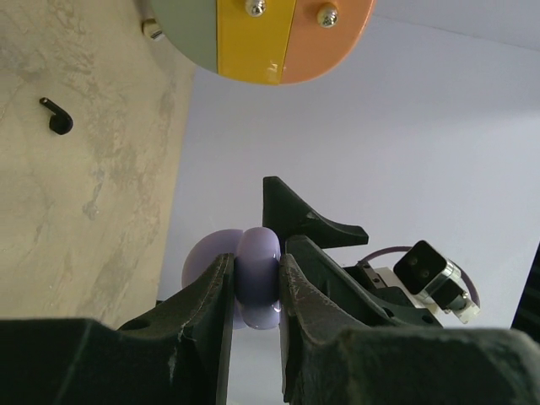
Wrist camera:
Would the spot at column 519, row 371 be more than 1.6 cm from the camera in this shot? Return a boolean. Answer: true
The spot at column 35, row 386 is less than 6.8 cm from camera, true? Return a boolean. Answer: true
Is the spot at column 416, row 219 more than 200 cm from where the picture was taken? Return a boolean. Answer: false
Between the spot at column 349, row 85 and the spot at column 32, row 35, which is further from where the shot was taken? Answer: the spot at column 349, row 85
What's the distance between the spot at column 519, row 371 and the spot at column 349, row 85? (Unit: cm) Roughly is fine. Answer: 77 cm
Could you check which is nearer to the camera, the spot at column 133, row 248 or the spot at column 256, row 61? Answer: the spot at column 256, row 61
